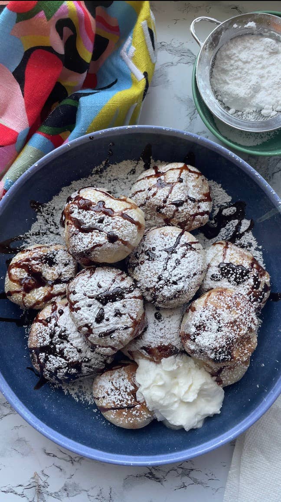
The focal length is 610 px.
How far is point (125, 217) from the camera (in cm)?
37.9
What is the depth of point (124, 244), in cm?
38.1
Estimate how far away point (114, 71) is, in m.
0.439
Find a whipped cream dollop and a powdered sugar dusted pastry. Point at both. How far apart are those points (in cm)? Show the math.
Whipped cream dollop: pixel (178, 391), depth ≈ 39.7 cm
Powdered sugar dusted pastry: pixel (106, 308), depth ≈ 38.1 cm
Difference in the image plane ≈ 7.2 cm
Depth difference = 39.7 − 38.1 = 1.6 cm
Total distance = √(difference in the image plane² + depth difference²) = √(7.2² + 1.6²) = 7.4 cm
